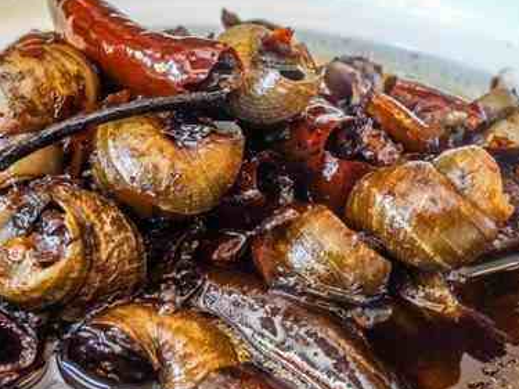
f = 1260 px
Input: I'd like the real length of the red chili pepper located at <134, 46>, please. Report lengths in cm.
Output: I'd say 4.5 cm.
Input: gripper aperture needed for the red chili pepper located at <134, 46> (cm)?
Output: It's about 1.4 cm across.
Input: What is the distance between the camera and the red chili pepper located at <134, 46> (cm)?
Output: It's about 29.3 cm away.
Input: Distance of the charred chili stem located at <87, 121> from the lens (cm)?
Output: Somewhere near 27.5 cm.
